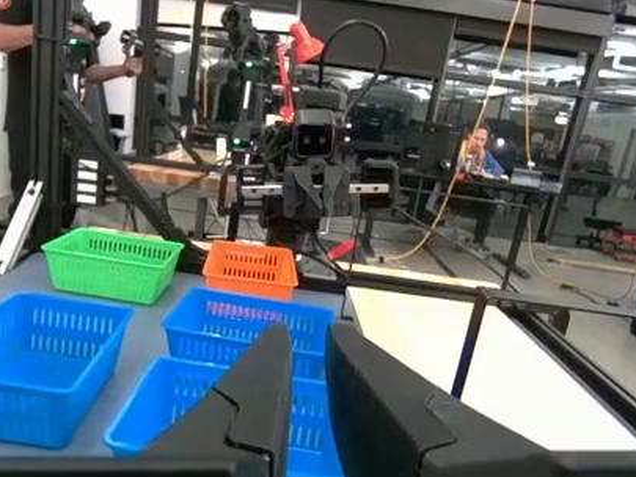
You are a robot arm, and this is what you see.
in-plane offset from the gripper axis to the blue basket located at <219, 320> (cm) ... left by 7 / down by 19
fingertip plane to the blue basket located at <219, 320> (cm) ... 40
